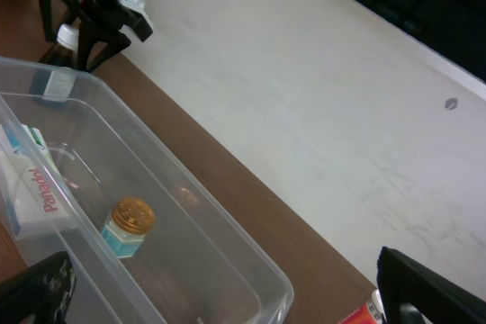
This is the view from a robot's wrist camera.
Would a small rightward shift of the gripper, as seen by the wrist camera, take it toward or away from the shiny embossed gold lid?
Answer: away from
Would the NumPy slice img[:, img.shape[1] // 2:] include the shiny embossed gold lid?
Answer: no
